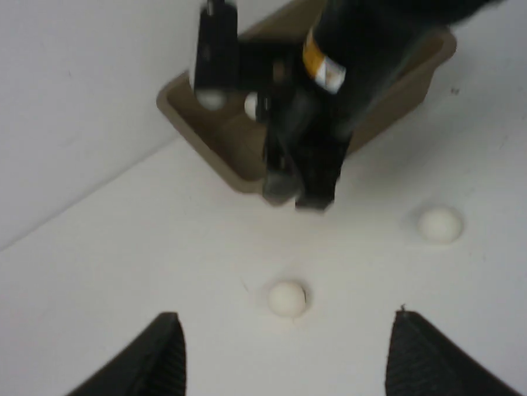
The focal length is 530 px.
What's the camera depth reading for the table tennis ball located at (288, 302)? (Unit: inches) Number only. 21.5
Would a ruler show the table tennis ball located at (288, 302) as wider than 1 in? yes
